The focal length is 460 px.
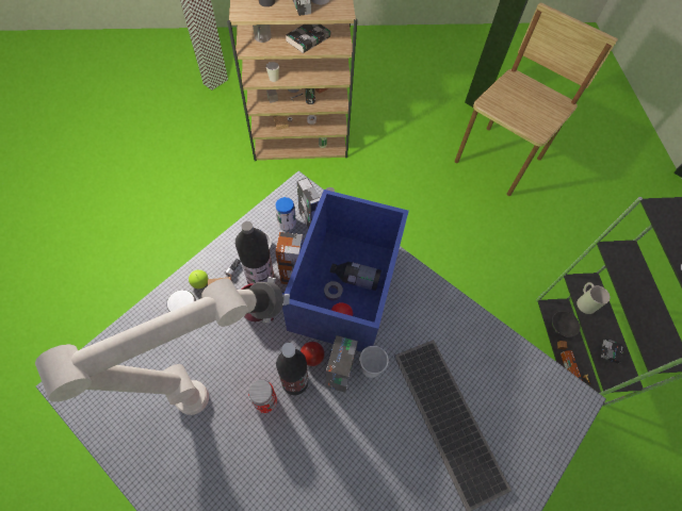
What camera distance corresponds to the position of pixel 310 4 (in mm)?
2042

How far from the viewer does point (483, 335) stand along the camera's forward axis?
54.92 inches

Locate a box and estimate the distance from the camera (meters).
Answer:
(288, 253), 1.279 meters

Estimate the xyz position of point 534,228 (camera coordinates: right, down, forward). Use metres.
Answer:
(1.121, -0.157, 2.664)

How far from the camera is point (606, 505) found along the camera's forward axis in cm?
197.6

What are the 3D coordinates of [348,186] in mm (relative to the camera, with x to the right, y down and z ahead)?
(48, -413, 2763)

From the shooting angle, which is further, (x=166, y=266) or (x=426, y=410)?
(x=166, y=266)

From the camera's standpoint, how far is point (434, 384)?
1300 mm

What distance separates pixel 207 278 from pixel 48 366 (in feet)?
2.17

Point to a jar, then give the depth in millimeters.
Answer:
[286, 213], 1466 millimeters

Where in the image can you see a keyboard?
(452, 426)

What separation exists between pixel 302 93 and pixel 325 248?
141.4cm

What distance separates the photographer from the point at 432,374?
131.5cm

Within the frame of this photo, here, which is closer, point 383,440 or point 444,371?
point 383,440

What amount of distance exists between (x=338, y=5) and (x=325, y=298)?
1458mm

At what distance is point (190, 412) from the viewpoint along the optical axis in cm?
122.6

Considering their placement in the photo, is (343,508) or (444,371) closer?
(343,508)

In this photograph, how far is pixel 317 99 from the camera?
2.58m

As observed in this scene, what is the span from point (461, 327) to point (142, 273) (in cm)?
176.1

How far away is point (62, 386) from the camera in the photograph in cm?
76.2

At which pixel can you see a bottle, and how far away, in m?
[357, 275], 1.405 m
